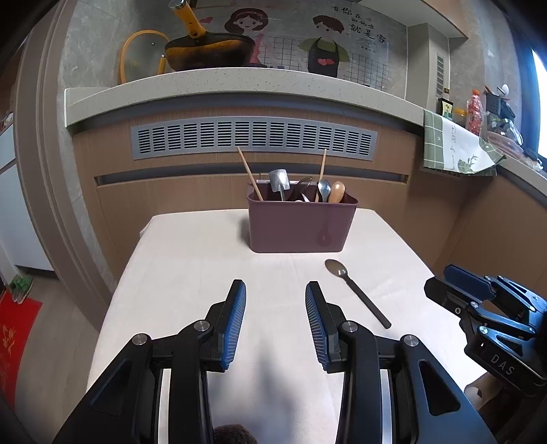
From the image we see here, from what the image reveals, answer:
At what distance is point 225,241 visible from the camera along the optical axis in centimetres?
40.0

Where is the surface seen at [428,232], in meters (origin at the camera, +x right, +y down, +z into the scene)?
(0.616, 0.006, 0.677)

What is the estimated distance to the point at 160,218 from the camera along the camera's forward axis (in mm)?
459

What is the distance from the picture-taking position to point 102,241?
48.1 cm

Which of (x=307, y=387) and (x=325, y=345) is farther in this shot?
(x=307, y=387)

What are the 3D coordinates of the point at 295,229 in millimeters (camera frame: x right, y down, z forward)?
(36, -3, 354)

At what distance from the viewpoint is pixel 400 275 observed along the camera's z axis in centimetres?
34.0

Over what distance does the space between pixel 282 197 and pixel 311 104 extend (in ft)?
0.764

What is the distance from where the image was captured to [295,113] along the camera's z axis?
0.408 metres

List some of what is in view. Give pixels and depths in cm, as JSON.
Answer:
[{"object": "white table", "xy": [191, 259], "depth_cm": 35.1}, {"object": "stone counter", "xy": [239, 91], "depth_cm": 34.4}, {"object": "dark-handled spoon", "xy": [357, 291], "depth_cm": 30.6}, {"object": "purple utensil bin", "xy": [301, 226], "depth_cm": 35.2}, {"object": "grey vent grille", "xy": [254, 138], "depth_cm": 42.5}]

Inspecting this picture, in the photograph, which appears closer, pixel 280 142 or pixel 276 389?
pixel 276 389

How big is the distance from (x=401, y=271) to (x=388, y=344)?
348 mm

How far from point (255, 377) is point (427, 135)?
2.150 feet

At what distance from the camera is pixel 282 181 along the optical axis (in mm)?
365

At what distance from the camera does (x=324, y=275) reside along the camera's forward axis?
0.340 metres

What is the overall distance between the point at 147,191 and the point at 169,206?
2.68 inches

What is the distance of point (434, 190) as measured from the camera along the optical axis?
574mm
